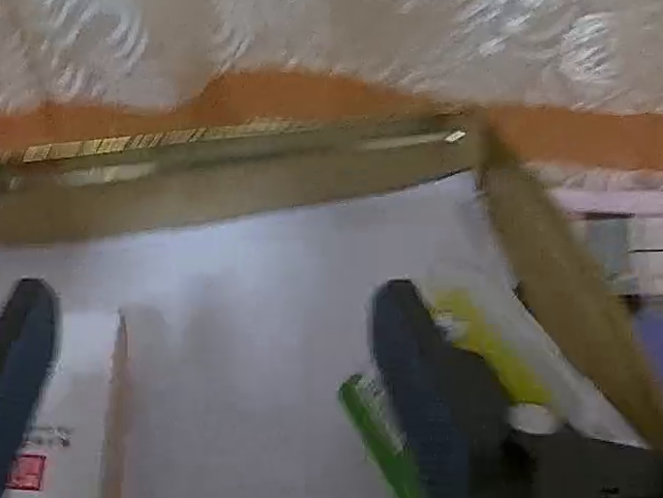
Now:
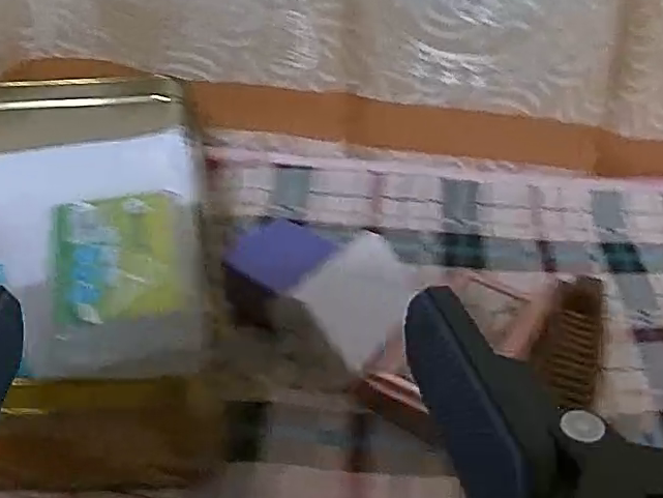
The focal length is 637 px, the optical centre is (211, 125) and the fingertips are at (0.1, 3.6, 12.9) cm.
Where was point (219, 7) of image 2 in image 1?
[511, 6]
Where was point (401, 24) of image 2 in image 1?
out of view
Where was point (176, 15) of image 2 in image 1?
[448, 16]
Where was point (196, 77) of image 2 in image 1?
[467, 97]
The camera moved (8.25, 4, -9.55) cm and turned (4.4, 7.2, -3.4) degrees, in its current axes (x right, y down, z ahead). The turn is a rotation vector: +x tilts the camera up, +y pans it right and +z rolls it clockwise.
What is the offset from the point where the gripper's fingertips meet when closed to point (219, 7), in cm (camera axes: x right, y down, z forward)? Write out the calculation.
Same point in image 1: (511, 6)
Lens distortion: too large to triangulate
Depth: about 32.8 cm
Right of the camera = (x - centre x) * depth / focal length = (219 - 211) * 32.8 / 637 = 0.4 cm
Down from the camera = (y - centre y) * depth / focal length = (7 - 125) * 32.8 / 637 = -6.1 cm
From the fingertips = (right, down, depth) - fingertips = (0.4, -6.1, 32.8) - (0.1, 3.6, 12.9) = (0.3, -9.7, 19.9) cm
Is that point where the fingertips would close? no
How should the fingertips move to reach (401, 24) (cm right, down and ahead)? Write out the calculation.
Same point in image 1: out of view, so can't triangulate
Depth: about 31.7 cm
Right of the camera: about 9.9 cm
Down from the camera: about -5.2 cm
From the fingertips = (right, down, depth) - fingertips = (9.9, -5.2, 31.7) - (0.1, 3.6, 12.9) = (9.8, -8.8, 18.8) cm
Is that point where the fingertips would close? no
